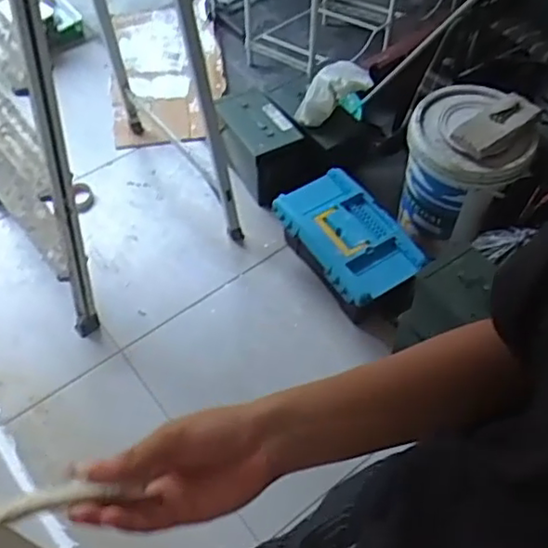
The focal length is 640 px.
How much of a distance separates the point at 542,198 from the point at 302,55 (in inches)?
37.13

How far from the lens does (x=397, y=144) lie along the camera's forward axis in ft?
5.903

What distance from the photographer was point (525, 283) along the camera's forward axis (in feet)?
1.423

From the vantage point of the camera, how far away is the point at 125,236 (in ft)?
6.047

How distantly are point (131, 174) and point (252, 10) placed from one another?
0.831 m

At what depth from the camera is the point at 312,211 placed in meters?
1.659

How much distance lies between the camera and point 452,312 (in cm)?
129.5

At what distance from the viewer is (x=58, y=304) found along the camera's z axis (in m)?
1.739

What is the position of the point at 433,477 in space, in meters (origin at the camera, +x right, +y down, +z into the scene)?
(0.120, 0.153, 0.476)

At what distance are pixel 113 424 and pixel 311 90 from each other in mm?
992

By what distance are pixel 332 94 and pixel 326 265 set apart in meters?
0.480

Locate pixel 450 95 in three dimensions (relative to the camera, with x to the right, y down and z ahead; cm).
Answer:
(44.0, -44.4, 156.9)

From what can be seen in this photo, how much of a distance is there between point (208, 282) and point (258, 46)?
36.39 inches

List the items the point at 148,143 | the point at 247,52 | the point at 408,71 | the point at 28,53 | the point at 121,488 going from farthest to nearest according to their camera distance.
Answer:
the point at 247,52
the point at 148,143
the point at 408,71
the point at 28,53
the point at 121,488

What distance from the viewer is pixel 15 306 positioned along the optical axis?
1.736 metres

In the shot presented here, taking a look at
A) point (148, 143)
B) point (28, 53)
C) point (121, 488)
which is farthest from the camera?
point (148, 143)

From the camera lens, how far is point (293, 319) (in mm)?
1651

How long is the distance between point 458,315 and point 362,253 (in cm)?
35.9

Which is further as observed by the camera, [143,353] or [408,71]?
[408,71]

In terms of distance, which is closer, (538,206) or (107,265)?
(538,206)

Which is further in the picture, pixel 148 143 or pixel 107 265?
pixel 148 143

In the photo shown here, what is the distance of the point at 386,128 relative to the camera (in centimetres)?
203.4

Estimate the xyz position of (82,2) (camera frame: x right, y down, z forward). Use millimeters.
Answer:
(-681, -965, 2270)
